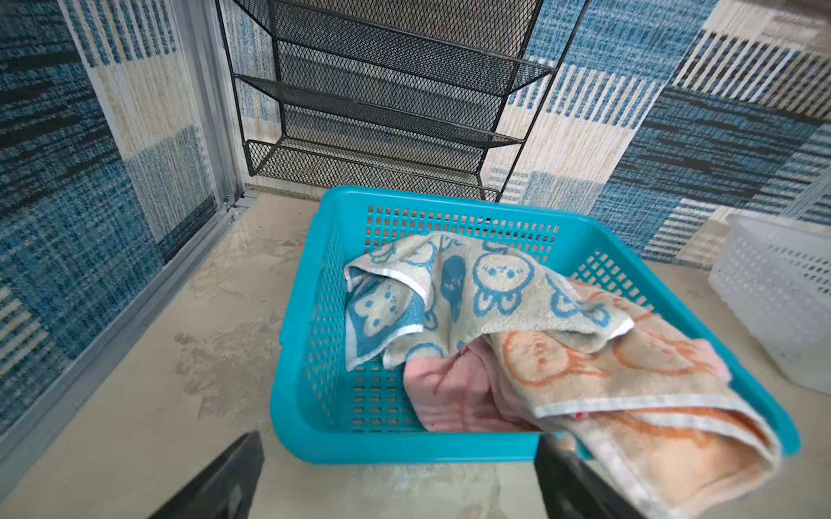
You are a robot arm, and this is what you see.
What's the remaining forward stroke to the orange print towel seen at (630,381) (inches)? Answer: Approximately 2.3 in.
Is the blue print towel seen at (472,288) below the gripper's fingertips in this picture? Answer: No.
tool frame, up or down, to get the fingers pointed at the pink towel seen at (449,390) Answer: To aim directly at the pink towel seen at (449,390), the end effector must shift, in its own frame, down.
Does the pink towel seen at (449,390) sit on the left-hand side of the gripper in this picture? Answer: no
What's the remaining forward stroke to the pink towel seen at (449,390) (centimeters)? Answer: The pink towel seen at (449,390) is 12.0 cm ahead.
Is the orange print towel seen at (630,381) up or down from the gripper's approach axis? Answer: For pointing at the orange print towel seen at (630,381), the required vertical shift in the gripper frame is down.
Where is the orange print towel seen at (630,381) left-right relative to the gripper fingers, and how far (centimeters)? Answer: Roughly 14.0 cm to the right.
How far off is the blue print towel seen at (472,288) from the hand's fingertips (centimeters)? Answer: My estimate: 17.3 cm.
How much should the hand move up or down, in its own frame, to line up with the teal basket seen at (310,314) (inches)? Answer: For the arm to point straight at the teal basket seen at (310,314), its up/down shift in the tool frame is 1.5 in down.
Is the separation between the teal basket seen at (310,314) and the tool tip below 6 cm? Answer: no
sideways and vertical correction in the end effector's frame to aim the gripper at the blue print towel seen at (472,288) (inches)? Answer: The alignment correction needed for the blue print towel seen at (472,288) in the gripper's own frame is 2.6 in to the right and 2.1 in down.
